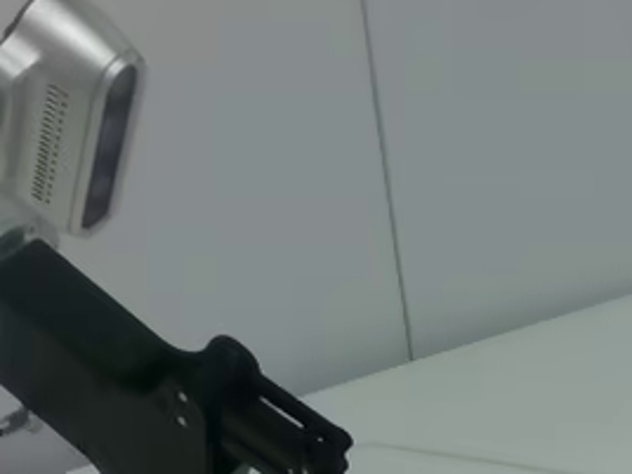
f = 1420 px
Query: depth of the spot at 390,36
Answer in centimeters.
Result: 105.7 centimeters, roughly.
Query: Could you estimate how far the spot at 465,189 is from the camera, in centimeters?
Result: 110.2 centimeters or so.
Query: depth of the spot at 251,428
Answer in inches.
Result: 16.3 inches from the camera.
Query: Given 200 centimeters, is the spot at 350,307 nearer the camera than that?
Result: yes
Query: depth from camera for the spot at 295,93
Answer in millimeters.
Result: Around 1011 millimeters.
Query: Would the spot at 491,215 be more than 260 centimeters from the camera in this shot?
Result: no
